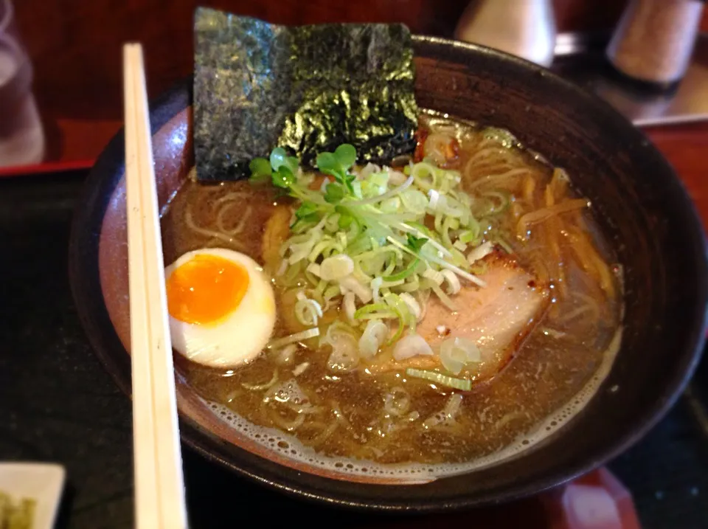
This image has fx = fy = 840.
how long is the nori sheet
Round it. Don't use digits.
Nine centimetres
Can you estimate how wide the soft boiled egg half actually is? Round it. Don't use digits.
Four centimetres
